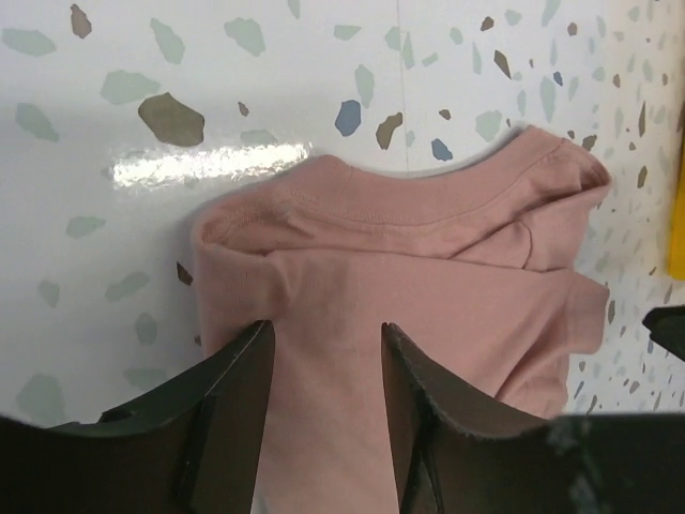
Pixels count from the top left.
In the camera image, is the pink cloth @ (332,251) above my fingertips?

yes

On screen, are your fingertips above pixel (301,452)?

yes

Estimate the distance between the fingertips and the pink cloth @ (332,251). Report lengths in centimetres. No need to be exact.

4 cm

